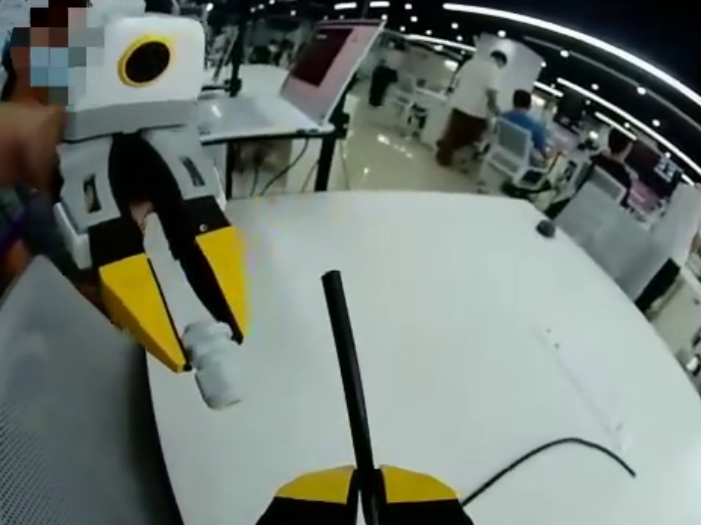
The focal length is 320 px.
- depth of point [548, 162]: 2.75 m.
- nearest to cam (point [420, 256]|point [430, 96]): Point [420, 256].
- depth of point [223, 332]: 0.11 m.
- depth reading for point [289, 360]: 0.35 m.
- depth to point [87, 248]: 0.10 m.
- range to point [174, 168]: 0.14 m.
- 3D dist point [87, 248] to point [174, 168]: 0.06 m.
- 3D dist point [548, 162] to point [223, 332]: 3.54 m.
